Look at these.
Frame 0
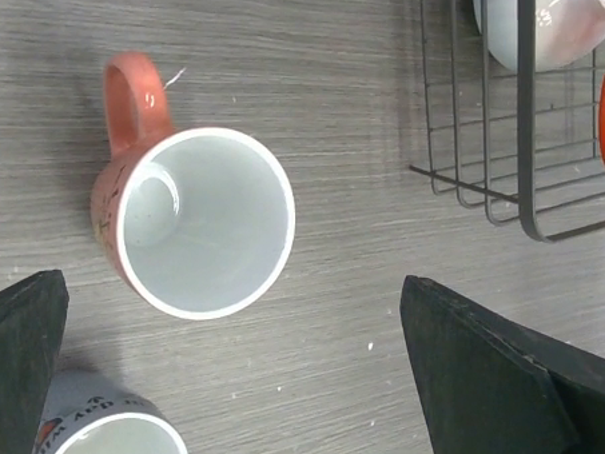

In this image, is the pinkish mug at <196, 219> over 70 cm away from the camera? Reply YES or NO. NO
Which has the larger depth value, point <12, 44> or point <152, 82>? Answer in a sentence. Ranking point <12, 44> and point <152, 82> by depth, the farther comes out as point <12, 44>.
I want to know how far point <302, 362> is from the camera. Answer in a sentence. Point <302, 362> is at a depth of 40.4 cm.
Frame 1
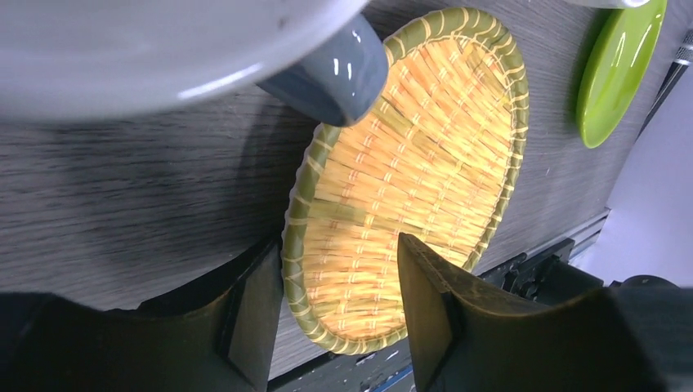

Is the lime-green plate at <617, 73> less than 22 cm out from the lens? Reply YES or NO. NO
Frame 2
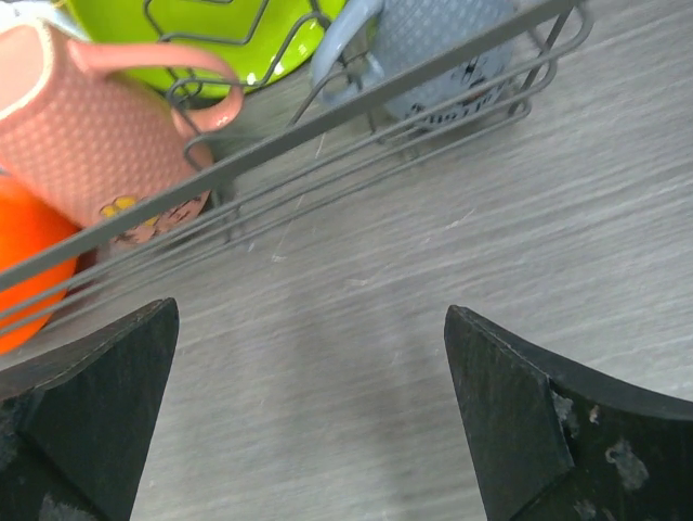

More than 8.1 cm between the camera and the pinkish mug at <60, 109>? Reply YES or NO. YES
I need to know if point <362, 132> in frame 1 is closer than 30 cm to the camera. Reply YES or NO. YES
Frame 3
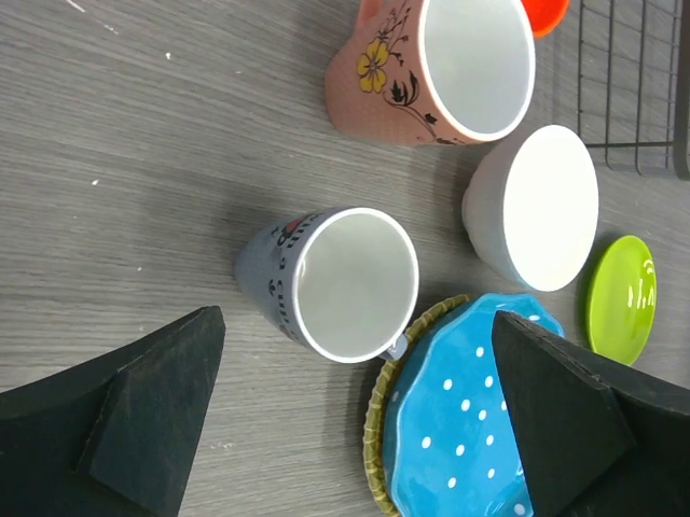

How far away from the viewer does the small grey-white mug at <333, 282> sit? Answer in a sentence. The small grey-white mug at <333, 282> lies at roughly 25.5 cm from the camera.
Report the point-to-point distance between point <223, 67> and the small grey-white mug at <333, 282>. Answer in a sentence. From point <223, 67> to the small grey-white mug at <333, 282> it is 13.0 cm.
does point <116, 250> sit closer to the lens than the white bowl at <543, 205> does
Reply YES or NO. YES
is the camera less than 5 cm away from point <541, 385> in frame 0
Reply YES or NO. NO
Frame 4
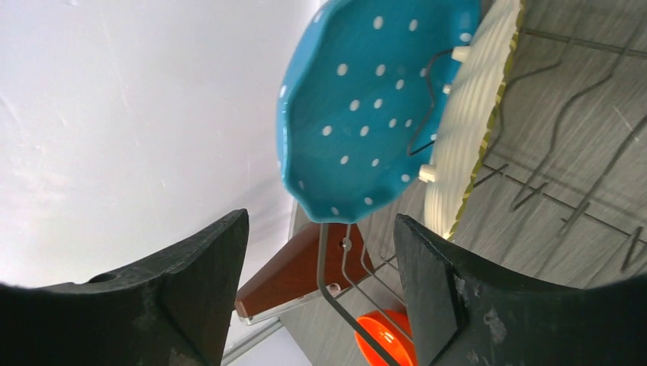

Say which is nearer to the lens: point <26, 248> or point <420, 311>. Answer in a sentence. Out of point <26, 248> and point <420, 311>, closest to the camera is point <420, 311>.
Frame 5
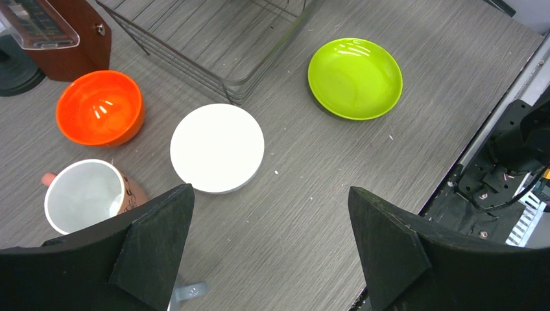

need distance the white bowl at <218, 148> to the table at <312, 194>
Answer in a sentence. The white bowl at <218, 148> and the table at <312, 194> are 14.8 cm apart.
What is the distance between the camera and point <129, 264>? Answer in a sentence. The z-distance from the camera to point <129, 264> is 8.3 cm.
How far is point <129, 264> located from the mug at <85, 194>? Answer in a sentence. The straight-line distance between point <129, 264> and the mug at <85, 194> is 30.9 cm.
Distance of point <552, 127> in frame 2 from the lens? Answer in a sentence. Measured from the camera, point <552, 127> in frame 2 is 25.5 cm away.
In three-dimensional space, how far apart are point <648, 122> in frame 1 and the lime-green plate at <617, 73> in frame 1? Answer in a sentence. In the real scene, point <648, 122> in frame 1 and the lime-green plate at <617, 73> in frame 1 are separated by 34.1 cm, point to point.
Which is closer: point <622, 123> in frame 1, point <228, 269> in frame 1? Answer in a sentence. Of point <622, 123> in frame 1 and point <228, 269> in frame 1, the shallower in depth is point <228, 269> in frame 1.
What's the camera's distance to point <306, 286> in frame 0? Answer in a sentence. The picture puts point <306, 286> in frame 0 at a depth of 39.8 cm.
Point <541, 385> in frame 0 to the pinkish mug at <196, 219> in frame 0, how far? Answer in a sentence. The 3D distance between point <541, 385> in frame 0 and the pinkish mug at <196, 219> in frame 0 comes to 25.5 cm.
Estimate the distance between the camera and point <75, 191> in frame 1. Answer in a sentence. The distance from the camera to point <75, 191> in frame 1 is 9.7 cm.
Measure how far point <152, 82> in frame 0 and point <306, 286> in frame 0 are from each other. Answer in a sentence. A straight line from point <152, 82> in frame 0 to point <306, 286> in frame 0 would be 20.1 cm long.
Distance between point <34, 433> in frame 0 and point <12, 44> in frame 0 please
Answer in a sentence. Point <34, 433> in frame 0 and point <12, 44> in frame 0 sit about 22.4 cm from each other.
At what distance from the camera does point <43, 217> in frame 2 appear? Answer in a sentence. The range from the camera to point <43, 217> in frame 2 is 25.5 cm.
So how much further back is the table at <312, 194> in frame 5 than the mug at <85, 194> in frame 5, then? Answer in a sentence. From the camera, the table at <312, 194> in frame 5 is more distant than the mug at <85, 194> in frame 5 by 7.0 cm.
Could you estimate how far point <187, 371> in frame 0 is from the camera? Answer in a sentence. The scene depth at point <187, 371> in frame 0 is 35.6 cm.
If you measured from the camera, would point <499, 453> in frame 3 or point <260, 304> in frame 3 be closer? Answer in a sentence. When point <499, 453> in frame 3 and point <260, 304> in frame 3 are compared by distance to the camera, the closer is point <260, 304> in frame 3.
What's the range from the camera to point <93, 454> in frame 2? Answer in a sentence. Point <93, 454> in frame 2 has a depth from the camera of 9.4 cm.
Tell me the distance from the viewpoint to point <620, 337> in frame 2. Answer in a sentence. Point <620, 337> in frame 2 sits 21.7 cm from the camera.
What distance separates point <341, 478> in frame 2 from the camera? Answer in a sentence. The z-distance from the camera to point <341, 478> in frame 2 is 22.3 cm.
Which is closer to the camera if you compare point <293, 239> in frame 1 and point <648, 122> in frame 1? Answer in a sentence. Of point <648, 122> in frame 1 and point <293, 239> in frame 1, the one nearer the lens is point <293, 239> in frame 1.
